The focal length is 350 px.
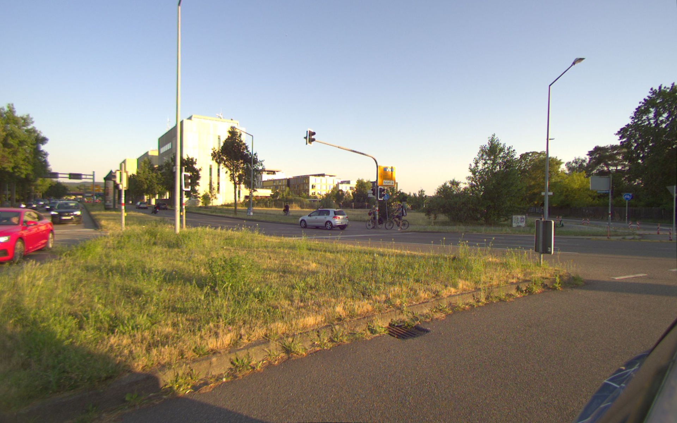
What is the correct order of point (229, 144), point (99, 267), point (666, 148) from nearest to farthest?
point (99, 267) → point (229, 144) → point (666, 148)

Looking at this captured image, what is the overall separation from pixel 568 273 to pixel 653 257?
6.95 m

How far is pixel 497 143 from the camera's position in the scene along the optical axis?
30690mm

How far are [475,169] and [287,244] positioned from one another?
24.1 meters

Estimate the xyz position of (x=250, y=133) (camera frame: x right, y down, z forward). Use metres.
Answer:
(-9.84, -8.39, 41.29)

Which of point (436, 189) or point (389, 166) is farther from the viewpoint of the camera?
point (436, 189)

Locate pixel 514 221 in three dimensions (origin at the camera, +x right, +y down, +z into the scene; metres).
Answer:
(15.88, 1.17, 30.78)

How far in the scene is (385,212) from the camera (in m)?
33.7

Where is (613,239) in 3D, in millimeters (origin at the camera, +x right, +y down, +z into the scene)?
(14568, 1636, 18263)

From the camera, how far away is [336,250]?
9813 millimetres

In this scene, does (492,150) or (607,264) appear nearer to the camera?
(607,264)

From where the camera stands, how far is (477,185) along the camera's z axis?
3125 cm

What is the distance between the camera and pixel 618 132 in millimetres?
57080

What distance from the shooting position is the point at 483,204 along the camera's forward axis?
30755 millimetres

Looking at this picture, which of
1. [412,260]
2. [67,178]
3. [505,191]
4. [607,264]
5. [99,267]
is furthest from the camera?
[67,178]

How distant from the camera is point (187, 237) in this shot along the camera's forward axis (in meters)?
12.6

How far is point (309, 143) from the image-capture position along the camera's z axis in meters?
21.6

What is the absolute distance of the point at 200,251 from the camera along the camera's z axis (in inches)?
354

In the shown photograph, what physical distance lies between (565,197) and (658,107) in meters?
20.1

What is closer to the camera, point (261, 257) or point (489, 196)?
point (261, 257)

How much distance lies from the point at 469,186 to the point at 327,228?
14743mm

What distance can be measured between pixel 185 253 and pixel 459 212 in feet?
90.8

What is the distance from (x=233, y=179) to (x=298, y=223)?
18.3 meters
